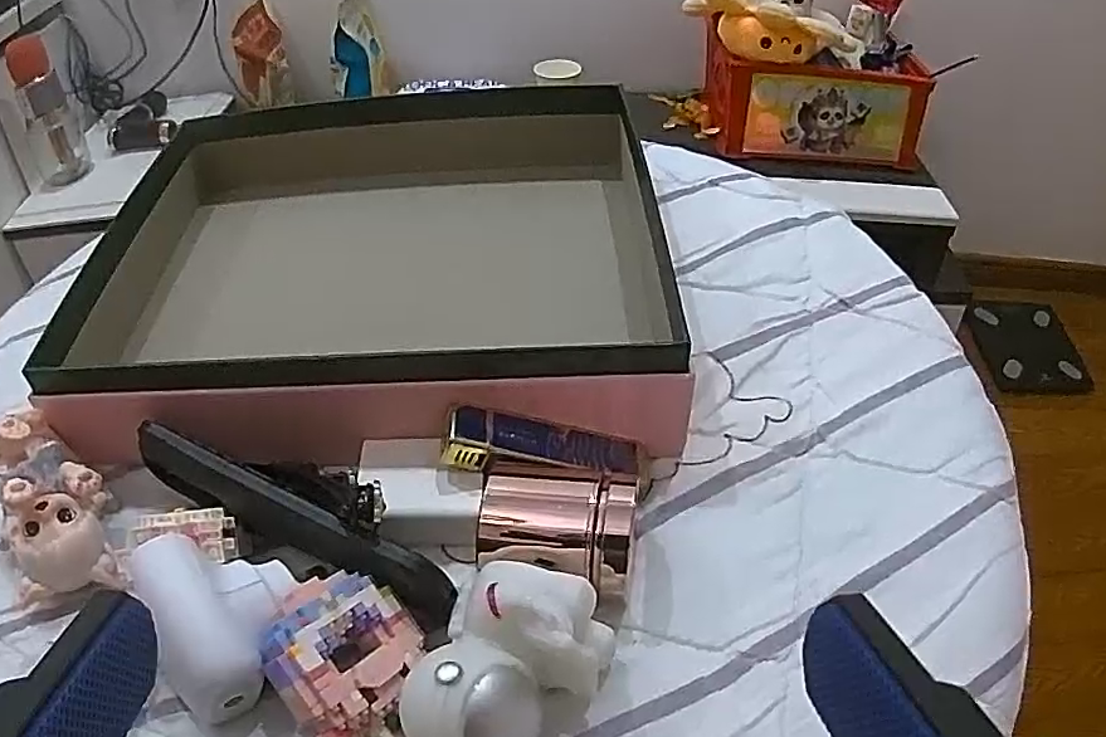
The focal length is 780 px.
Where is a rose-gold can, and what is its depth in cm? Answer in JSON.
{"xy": [563, 521], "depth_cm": 25.1}
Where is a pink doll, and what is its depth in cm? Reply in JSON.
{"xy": [52, 532], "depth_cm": 27.2}
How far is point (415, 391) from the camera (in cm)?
29.4
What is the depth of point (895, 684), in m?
0.080
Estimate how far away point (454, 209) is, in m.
0.452
